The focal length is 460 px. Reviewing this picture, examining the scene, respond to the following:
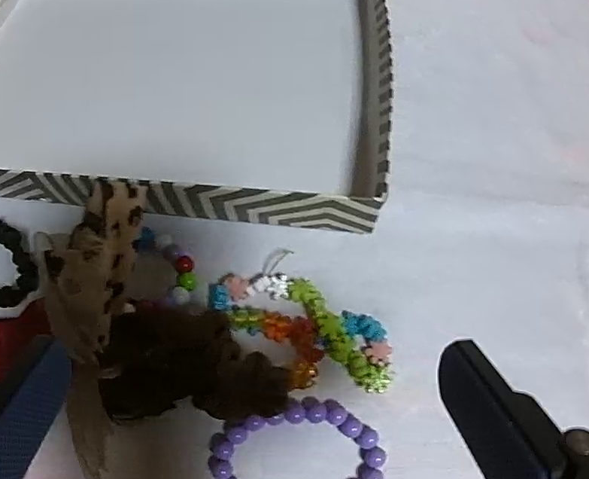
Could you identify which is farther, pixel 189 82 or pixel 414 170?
pixel 189 82

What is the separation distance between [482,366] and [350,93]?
0.708ft

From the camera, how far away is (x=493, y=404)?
84 millimetres

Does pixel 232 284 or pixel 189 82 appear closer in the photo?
pixel 232 284

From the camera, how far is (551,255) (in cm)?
23.2

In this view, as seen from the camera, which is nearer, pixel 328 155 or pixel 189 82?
pixel 328 155

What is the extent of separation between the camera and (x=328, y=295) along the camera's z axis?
222mm

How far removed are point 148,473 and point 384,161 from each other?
0.183 meters

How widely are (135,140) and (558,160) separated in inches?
10.51

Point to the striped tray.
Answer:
(152, 198)

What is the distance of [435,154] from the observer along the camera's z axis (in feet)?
0.850

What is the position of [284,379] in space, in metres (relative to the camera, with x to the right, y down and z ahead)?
(-0.003, 0.053, 0.170)

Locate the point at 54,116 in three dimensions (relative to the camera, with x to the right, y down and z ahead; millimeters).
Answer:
(-160, -81, 271)

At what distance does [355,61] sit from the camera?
0.288 meters

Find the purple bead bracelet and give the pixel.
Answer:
[296, 463]

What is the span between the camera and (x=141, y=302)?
20.7 centimetres

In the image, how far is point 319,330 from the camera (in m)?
0.209

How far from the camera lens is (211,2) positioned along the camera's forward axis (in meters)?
0.316

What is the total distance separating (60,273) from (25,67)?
0.806ft
